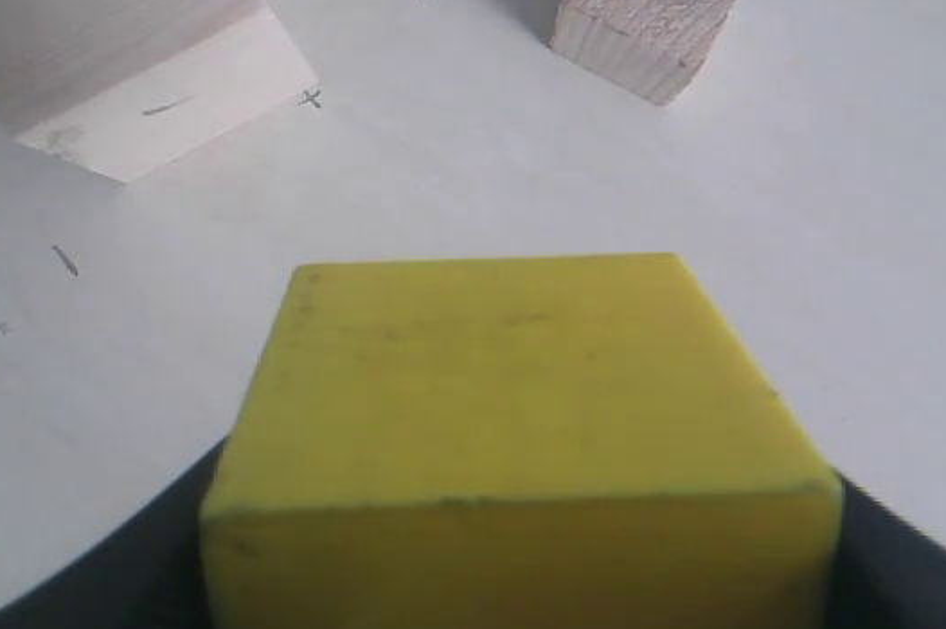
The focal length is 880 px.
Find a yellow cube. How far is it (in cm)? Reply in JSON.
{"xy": [515, 486], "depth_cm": 7.9}
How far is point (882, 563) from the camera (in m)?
0.08
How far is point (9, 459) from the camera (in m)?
0.32
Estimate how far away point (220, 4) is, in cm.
25.0
